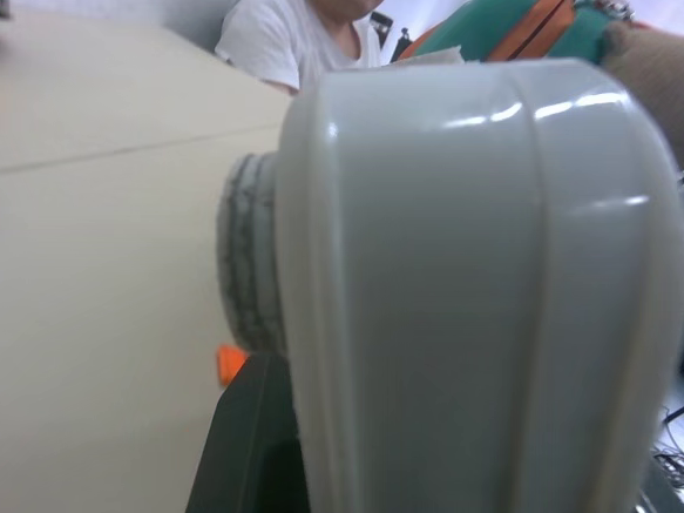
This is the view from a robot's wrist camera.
(1) For the log: distance between point (x=214, y=436) and point (x=392, y=79)?
A: 12 cm
B: 3 cm
C: 6 cm
Solution: C: 6 cm
(2) For the log: distance between point (x=546, y=250) and the box at (x=481, y=298)? No need to be exact.
Solution: 1 cm
(3) For the log: distance between point (x=373, y=79) and point (x=575, y=274)?
A: 2 cm
B: 6 cm
C: 4 cm
Solution: C: 4 cm
(4) For the log: distance between point (x=426, y=237) and point (x=561, y=511)?
A: 4 cm
B: 2 cm
Solution: A: 4 cm
(5) depth from camera for the box at (x=481, y=298)
A: 3 cm
B: 5 cm
Solution: B: 5 cm
(6) Please report the distance between the lens and point (x=546, y=250).
A: 3 cm
B: 10 cm
C: 5 cm
D: 1 cm
Solution: C: 5 cm
